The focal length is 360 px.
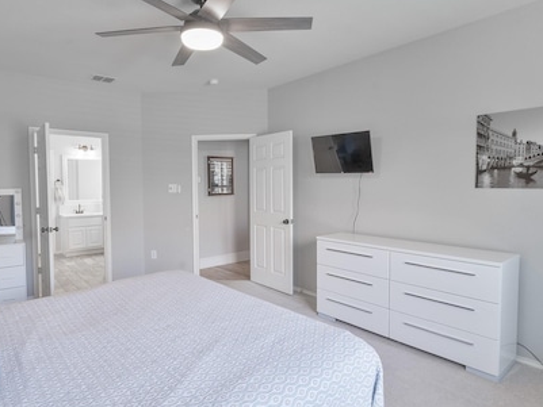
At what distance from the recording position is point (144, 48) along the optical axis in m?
3.07

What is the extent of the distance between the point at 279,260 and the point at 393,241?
59.5 inches

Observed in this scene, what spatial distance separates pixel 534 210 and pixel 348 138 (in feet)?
5.29

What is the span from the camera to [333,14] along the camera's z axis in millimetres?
2637

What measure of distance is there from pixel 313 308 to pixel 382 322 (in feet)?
2.93

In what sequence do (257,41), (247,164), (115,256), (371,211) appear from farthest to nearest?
1. (247,164)
2. (115,256)
3. (371,211)
4. (257,41)

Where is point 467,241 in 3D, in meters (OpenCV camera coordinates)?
(1.57, 0.31, 3.04)

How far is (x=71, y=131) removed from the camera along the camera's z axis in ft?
13.1

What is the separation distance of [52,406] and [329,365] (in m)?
1.01

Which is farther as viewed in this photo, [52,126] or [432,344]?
[52,126]

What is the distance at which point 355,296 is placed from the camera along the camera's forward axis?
3285 mm

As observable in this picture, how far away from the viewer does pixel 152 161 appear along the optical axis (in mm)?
4682

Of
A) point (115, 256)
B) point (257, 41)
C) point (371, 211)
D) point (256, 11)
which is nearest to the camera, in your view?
point (256, 11)

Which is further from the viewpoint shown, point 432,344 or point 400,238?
point 400,238

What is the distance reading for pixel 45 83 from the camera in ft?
12.7

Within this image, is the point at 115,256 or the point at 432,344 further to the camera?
the point at 115,256

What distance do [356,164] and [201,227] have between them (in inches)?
118

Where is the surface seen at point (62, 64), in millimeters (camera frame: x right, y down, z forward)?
(-2116, -1408, 3424)

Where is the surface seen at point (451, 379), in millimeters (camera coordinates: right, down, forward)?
(1206, 1194, 2542)

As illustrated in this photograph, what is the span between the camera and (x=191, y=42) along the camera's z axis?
219 centimetres

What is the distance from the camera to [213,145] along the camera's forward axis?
5.75 m

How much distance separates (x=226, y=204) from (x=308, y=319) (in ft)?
14.0

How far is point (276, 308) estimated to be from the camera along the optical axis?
6.61ft
